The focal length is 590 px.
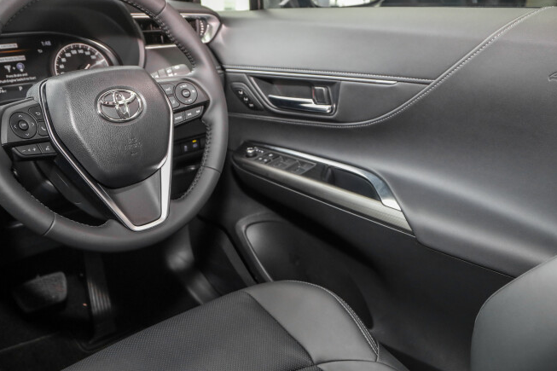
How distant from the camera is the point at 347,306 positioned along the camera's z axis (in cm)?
111

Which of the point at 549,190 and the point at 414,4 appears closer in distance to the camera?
the point at 549,190

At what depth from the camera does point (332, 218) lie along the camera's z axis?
55.7 inches

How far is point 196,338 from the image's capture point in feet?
3.32

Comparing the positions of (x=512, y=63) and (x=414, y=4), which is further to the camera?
(x=414, y=4)

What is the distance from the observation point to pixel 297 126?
1.53 meters

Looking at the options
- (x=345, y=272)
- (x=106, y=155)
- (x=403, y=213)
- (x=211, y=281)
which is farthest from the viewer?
(x=211, y=281)

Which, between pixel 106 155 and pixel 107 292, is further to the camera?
pixel 107 292

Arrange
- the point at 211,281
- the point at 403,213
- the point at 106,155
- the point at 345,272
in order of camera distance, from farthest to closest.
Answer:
the point at 211,281 → the point at 345,272 → the point at 403,213 → the point at 106,155

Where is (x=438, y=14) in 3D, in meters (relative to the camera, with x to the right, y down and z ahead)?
(0.36, -0.39, 1.33)

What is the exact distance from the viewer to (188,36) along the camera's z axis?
3.93 ft

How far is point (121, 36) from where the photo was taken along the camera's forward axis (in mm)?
1431

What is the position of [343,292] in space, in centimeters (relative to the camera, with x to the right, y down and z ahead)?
(17, 28, 151)

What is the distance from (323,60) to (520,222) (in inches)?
24.1

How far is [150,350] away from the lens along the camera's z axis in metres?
0.99

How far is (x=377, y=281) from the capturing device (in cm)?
141

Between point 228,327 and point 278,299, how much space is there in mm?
118

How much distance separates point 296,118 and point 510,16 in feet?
1.85

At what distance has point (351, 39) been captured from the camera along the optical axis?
1394mm

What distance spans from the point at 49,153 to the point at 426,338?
0.89 m

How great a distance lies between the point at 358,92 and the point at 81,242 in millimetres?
717

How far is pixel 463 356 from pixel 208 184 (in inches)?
25.9

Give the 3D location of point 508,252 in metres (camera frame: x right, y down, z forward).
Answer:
(0.44, 0.13, 1.10)
